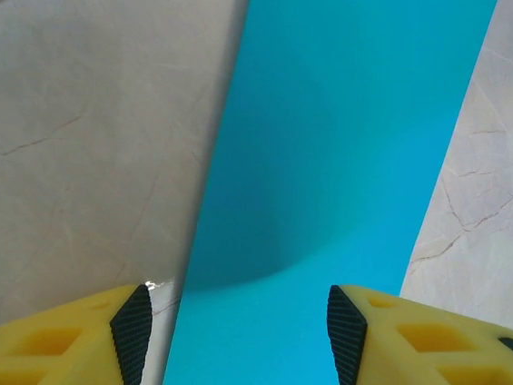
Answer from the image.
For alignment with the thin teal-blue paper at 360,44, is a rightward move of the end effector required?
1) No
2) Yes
2
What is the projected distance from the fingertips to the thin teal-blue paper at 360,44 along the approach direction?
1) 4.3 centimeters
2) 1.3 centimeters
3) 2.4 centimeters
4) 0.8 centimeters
1
